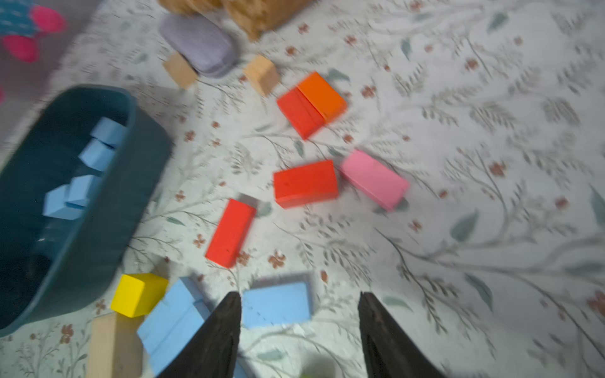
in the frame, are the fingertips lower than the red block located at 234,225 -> Yes.
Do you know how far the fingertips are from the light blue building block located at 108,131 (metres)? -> About 0.332 meters.
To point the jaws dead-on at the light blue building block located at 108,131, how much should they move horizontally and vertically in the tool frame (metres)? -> Left by 0.255 meters / up by 0.022 meters.
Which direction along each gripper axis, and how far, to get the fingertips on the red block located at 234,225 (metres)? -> Left by 0.068 meters / down by 0.042 meters / forward by 0.112 meters.
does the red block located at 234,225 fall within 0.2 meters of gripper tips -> Yes.
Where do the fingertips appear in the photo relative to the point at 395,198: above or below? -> Below.
